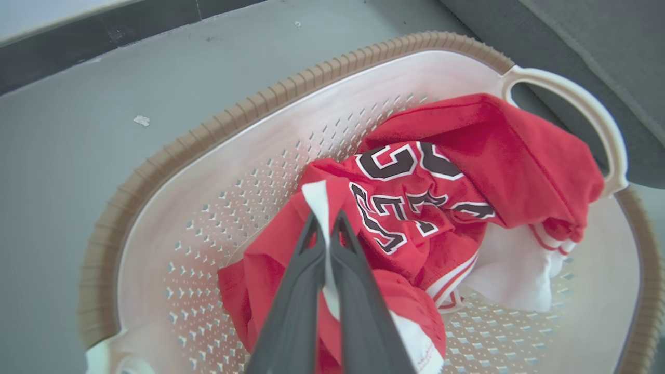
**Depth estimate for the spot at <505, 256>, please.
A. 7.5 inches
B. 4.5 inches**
A.

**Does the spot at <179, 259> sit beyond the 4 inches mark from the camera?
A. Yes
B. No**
A.

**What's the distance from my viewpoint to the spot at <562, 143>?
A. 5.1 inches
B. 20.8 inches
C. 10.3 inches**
A.

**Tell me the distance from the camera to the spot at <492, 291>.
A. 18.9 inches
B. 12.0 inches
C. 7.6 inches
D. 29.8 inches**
C.

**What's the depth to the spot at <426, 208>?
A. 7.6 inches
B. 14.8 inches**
A.

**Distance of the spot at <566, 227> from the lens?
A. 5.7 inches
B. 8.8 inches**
A.

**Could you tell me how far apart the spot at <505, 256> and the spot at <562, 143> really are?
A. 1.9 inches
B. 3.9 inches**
B.

